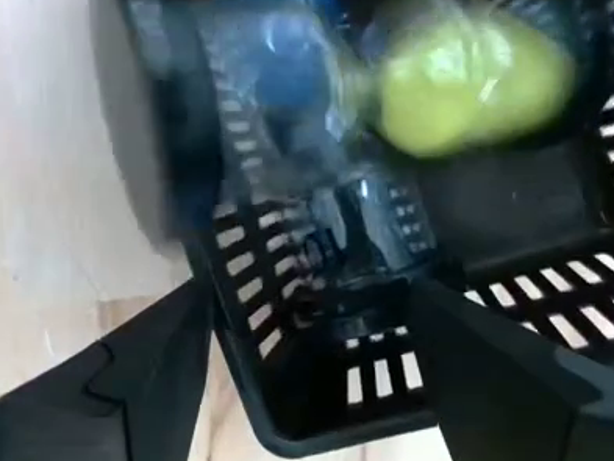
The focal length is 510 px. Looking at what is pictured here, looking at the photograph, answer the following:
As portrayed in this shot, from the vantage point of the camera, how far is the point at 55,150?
131 millimetres

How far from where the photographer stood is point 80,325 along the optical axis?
0.434 feet

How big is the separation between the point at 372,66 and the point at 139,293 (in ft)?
0.278

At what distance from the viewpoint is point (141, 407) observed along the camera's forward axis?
2.51 inches

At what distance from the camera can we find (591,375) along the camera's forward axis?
69 millimetres

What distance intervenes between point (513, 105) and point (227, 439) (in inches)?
4.59

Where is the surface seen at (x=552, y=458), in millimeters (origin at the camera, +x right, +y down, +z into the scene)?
(30, 28, 65)

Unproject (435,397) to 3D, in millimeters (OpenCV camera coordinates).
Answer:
(23, 31, 96)

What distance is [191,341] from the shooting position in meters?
0.087

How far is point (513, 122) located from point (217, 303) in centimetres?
8.3

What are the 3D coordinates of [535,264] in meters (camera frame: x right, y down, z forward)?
(0.063, 0.009, 0.146)

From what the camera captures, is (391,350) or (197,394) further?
(391,350)

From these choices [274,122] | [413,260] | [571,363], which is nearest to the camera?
[571,363]

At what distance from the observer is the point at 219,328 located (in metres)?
0.106

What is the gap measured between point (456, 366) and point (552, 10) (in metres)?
0.090

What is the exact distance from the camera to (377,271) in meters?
0.126

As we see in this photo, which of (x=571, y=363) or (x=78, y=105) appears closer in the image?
(x=571, y=363)

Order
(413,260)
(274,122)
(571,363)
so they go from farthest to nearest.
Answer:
(413,260), (274,122), (571,363)

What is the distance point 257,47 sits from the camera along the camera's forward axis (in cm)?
10.4

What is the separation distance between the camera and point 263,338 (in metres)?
0.116

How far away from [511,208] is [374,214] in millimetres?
48

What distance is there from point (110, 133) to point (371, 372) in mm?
93
